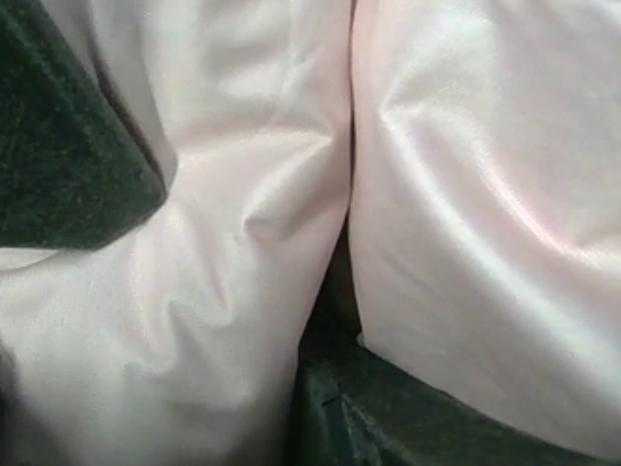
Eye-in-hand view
1. Looking at this photo, what's the depth of point (273, 209)? (Unit: inches) Leave out the unit.
3.8
2. Estimate the camera's range to point (336, 286). (Unit: inches) Leave out the unit.
4.6
3. From where this photo was taken, how far away is point (254, 375)? (Unit: inches) Leave out the unit.
3.9
4. camera to point (217, 101) distance pls
(Unit: inches) Leave out the unit.
3.7
5. How far do you reckon point (273, 209) is from point (411, 276)? (Unit: inches) Leave out the unit.
0.9
6. Depth of point (237, 407) from the viewer? (Unit: inches) Leave out the unit.
3.9
